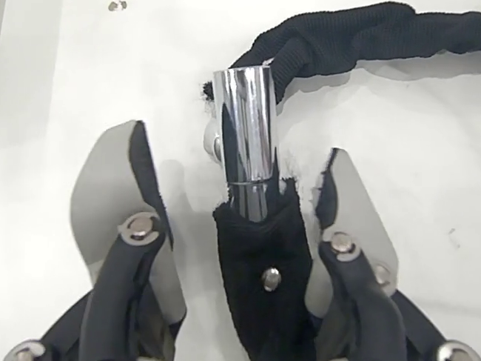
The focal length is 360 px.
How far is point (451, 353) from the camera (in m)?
0.07
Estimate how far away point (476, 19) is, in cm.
12.7
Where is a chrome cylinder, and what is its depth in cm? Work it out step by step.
Pixel: (243, 124)
Edge pixels: (240, 67), (256, 221)
Apparent size = sqrt((256 - 240)**2 + (221 - 67)**2) = 155 px
True size ~ 4.8 cm
Depth = focal length * true size / apparent size = 360 * 4.8 / 155 = 11.1 cm
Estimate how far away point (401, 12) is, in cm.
13.1
